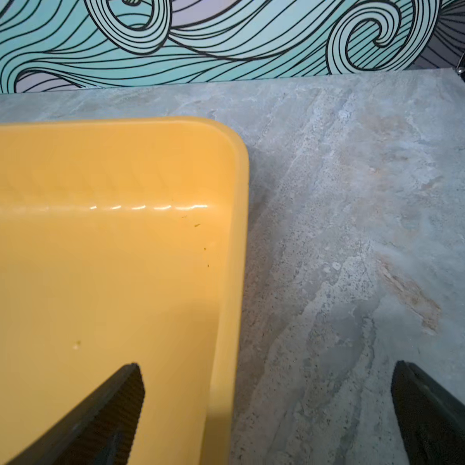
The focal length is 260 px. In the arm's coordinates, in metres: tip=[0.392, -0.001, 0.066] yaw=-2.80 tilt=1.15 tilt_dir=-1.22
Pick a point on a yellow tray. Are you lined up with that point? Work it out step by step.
Yellow tray: at (65, 235)
Going straight down, the gripper lands at: (265, 403)
Offset right in the image ~ -0.152 m
Offset up in the image ~ 0.101 m
Image right, in the arm's axes = (cos(yaw), sin(yaw)) = (cos(-2.80), sin(-2.80)) = (-0.942, -0.335)
Image up, in the arm's axes = (-sin(yaw), cos(yaw)) = (0.335, -0.942)
Move = offset right * image right + offset up * image up = -0.152 * (-0.942, -0.335) + 0.101 * (0.335, -0.942) = (0.177, -0.044) m
New position = tip + move = (0.392, -0.001) + (0.177, -0.044) = (0.569, -0.045) m
Distance to move = sqrt(0.177**2 + (-0.044)**2) = 0.182 m
Lined up (within 0.02 m)? 0.182 >= 0.02, so no
